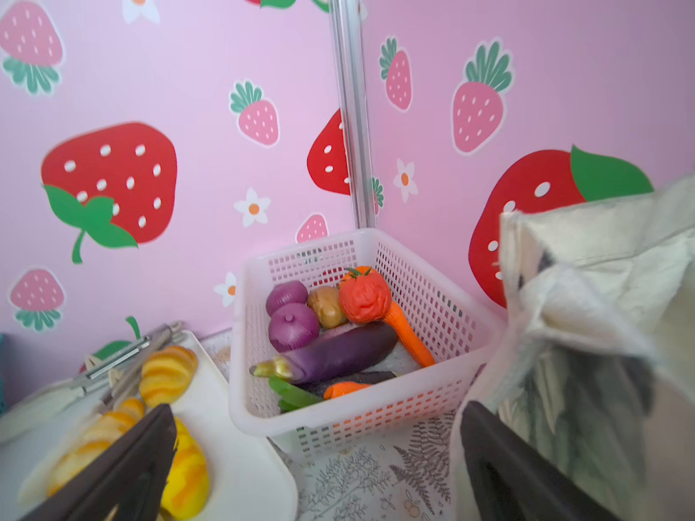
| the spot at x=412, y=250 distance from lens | 49cm |
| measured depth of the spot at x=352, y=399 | 24cm |
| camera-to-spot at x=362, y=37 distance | 46cm |
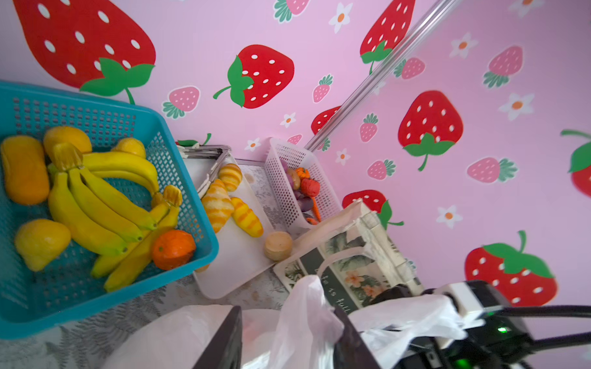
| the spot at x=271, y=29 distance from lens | 49cm |
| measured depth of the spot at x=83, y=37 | 35cm |
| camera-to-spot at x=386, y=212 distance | 76cm |
